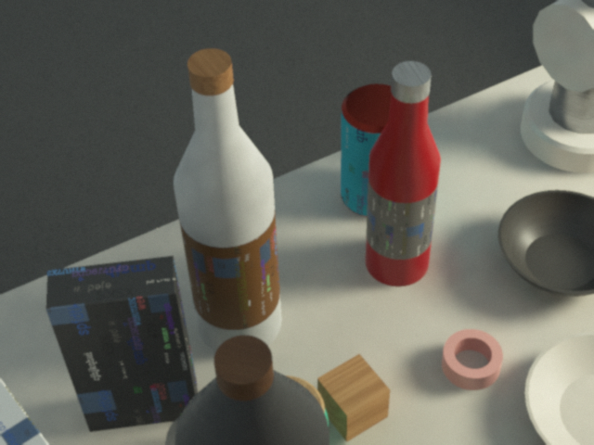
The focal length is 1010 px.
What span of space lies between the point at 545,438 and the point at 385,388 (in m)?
0.13

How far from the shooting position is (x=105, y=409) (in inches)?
32.23

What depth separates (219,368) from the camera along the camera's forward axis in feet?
1.68

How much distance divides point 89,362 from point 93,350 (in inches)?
0.63

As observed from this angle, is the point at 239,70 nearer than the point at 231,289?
No

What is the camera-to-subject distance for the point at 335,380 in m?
0.82

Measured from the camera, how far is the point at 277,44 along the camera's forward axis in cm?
261.4

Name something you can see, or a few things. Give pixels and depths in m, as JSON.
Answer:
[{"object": "box", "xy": [123, 340], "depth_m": 0.752}, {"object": "bottle", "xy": [403, 184], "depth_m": 0.831}, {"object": "bowl", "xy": [551, 241], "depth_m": 0.961}, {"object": "cube", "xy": [354, 397], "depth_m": 0.809}]

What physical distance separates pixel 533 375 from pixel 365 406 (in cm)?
14.8

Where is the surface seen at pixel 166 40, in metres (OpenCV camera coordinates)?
(-0.340, -0.476, 2.638)

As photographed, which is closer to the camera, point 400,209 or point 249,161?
point 249,161

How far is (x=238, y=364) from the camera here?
1.686 feet

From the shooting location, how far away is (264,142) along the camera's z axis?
2377 millimetres

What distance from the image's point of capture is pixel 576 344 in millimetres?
865

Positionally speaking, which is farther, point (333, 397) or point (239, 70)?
point (239, 70)

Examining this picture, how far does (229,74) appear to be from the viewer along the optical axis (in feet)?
2.25

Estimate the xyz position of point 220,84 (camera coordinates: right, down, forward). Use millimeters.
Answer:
(-52, -93, 685)

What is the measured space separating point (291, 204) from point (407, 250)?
0.16 m
